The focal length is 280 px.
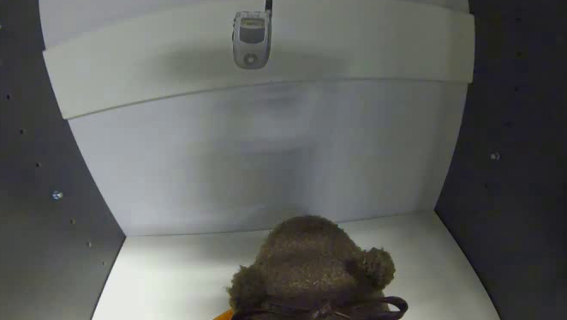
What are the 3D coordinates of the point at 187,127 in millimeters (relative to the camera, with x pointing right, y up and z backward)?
(-72, 30, -204)

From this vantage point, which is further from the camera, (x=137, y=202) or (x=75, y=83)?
(x=137, y=202)

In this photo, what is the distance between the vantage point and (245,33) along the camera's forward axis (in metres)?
0.170

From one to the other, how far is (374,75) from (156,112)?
165mm

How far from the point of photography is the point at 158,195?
23.7 centimetres

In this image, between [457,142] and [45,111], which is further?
[457,142]

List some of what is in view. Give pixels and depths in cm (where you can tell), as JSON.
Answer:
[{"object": "cabinet floor", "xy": [151, 297], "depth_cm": 19.6}, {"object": "back wall", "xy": [254, 159], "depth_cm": 22.5}, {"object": "small silver flip phone", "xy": [251, 39], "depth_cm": 17.3}, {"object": "fuzzy brown slipper", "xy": [316, 297]}]

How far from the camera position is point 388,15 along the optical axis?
0.167 metres

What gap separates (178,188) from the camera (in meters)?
0.235

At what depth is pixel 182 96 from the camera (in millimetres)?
189

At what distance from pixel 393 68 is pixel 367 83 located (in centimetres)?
2.5

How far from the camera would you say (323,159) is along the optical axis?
230mm

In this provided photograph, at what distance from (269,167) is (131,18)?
0.567 feet

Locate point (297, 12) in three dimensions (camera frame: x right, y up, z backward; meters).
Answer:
(0.011, 0.114, -0.164)

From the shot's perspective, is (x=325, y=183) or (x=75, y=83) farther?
(x=325, y=183)

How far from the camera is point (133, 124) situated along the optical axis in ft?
0.645

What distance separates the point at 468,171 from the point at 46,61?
1.223 ft

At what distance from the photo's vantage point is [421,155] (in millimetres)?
236
